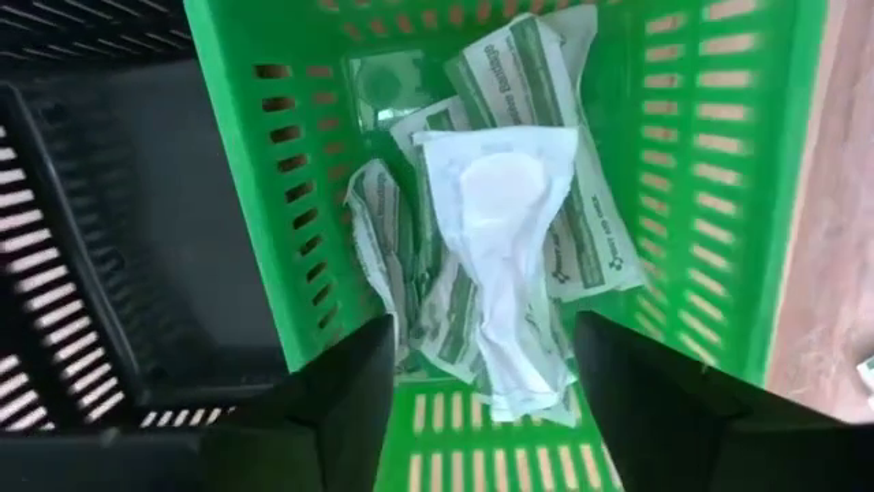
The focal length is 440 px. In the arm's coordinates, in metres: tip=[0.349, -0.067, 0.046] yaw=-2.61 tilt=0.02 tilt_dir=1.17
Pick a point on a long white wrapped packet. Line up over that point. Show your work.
Long white wrapped packet: at (501, 260)
Spot straight below the gripper: (479, 311)
Offset right in the image ≈ 0.005 m
Offset up in the image ≈ 0.014 m
Image right, in the arm's axes = (cos(yaw), sin(yaw)) = (cos(-2.61), sin(-2.61)) = (-0.862, -0.507)
Image up, in the arm's axes = (-sin(yaw), cos(yaw)) = (0.507, -0.862)
Move = offset right * image right + offset up * image up = 0.005 * (-0.862, -0.507) + 0.014 * (0.507, -0.862) = (0.003, -0.015) m
New position = tip + move = (0.349, -0.067) + (0.003, -0.015) = (0.352, -0.082) m
Length of the move = sqrt(0.003^2 + (-0.015)^2) = 0.015 m
Lined up before moving (within 0.02 m)? 0.015 < 0.02, so yes
